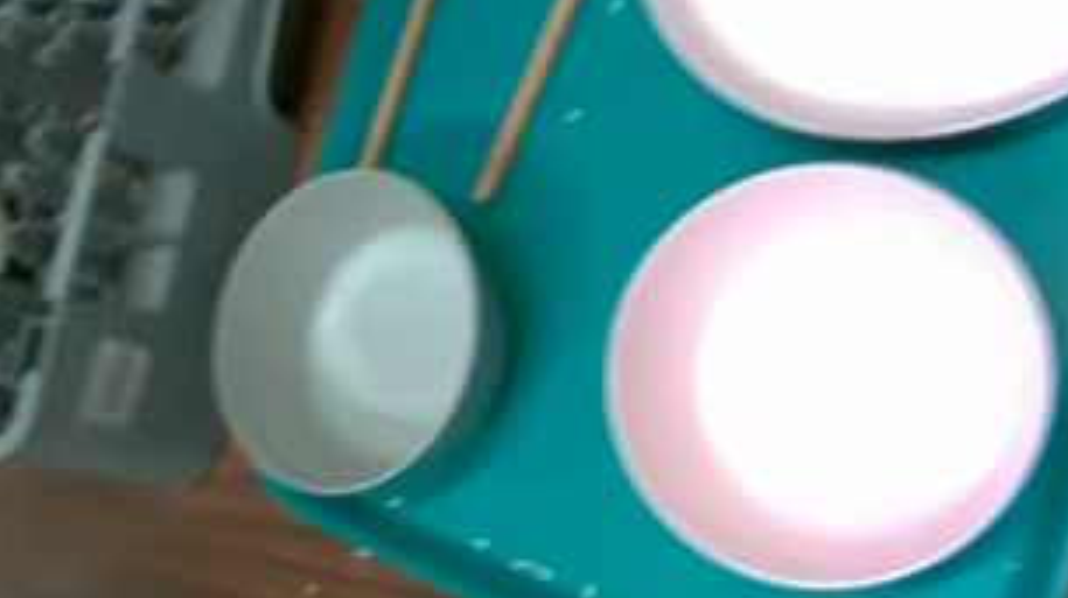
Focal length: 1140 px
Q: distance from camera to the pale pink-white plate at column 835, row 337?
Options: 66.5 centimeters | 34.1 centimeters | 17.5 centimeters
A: 34.1 centimeters
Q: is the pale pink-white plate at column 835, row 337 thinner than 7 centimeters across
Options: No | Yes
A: No
